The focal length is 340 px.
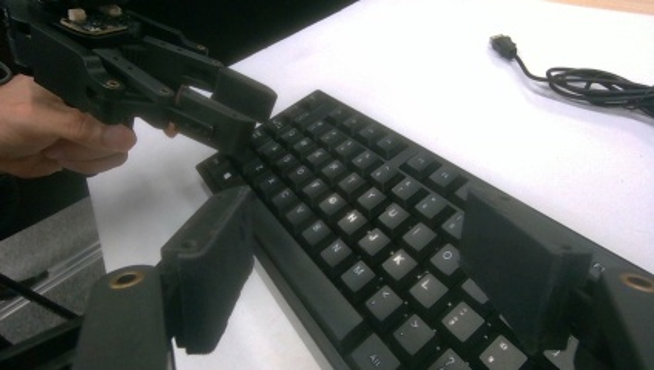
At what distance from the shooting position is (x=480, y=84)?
0.29 metres

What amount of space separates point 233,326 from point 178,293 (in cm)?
13.5

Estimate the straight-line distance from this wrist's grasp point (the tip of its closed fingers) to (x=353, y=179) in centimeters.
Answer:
10.1

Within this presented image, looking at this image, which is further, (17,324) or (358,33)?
(17,324)

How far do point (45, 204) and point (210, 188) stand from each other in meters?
1.27

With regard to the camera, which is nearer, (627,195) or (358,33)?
(627,195)

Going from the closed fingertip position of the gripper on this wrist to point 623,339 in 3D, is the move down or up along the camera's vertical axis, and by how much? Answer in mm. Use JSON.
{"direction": "down", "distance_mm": 18}

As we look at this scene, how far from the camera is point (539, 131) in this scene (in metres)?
0.24

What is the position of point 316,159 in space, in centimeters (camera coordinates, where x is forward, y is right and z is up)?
(23.5, -0.7, 1.8)

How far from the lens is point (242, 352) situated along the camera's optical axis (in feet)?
0.58

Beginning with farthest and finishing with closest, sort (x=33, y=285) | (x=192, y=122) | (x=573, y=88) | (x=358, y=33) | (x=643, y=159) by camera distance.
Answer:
(x=33, y=285) > (x=358, y=33) > (x=573, y=88) > (x=643, y=159) > (x=192, y=122)

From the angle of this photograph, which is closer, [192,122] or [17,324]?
[192,122]

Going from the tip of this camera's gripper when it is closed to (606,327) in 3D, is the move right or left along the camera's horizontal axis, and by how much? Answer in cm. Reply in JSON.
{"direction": "right", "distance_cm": 3.9}

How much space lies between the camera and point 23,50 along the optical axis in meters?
0.16

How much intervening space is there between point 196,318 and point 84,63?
5.80 inches

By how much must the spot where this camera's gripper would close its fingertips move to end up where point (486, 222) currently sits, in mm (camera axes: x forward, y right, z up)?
(-26, 33, -3)

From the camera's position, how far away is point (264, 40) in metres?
0.50

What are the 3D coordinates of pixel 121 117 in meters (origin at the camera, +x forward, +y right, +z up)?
(0.164, -0.101, 0.033)

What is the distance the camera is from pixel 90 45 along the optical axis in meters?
0.17

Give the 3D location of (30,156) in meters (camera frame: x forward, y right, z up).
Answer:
(0.218, -0.195, 0.019)

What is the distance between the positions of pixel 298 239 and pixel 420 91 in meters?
0.18

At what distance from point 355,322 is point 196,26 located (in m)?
0.45

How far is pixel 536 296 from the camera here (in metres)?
0.07

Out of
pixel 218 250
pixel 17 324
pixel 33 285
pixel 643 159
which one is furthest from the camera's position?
pixel 33 285

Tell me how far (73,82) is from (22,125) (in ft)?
0.22

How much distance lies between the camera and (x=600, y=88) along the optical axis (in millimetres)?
248

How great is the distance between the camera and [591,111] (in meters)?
0.24
